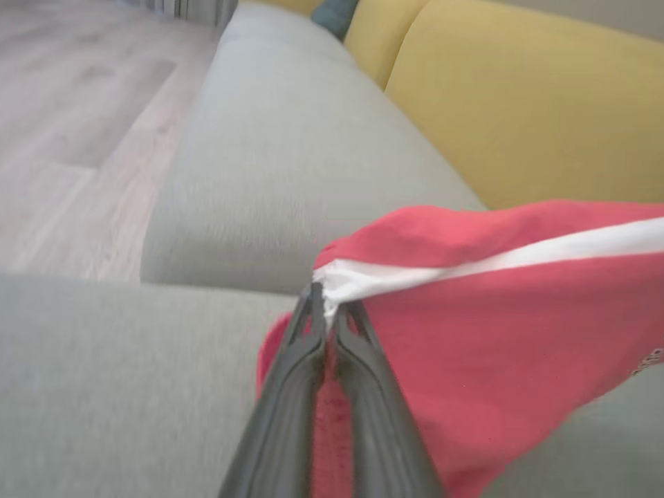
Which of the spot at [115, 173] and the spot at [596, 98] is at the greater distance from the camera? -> spot at [115, 173]
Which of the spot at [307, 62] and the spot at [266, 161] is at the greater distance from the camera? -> spot at [307, 62]
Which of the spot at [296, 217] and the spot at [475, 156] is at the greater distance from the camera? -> spot at [475, 156]
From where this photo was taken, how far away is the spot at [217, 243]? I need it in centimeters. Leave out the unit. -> 38.2
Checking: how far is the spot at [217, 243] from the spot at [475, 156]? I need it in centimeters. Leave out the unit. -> 62.2
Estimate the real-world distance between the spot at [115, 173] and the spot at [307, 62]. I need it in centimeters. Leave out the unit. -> 65.6
